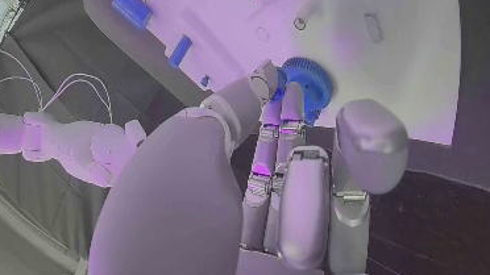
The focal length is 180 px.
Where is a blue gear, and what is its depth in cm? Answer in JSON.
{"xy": [318, 86], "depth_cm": 16.2}
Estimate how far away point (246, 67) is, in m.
0.23
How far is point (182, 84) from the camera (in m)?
0.56
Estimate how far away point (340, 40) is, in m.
0.12
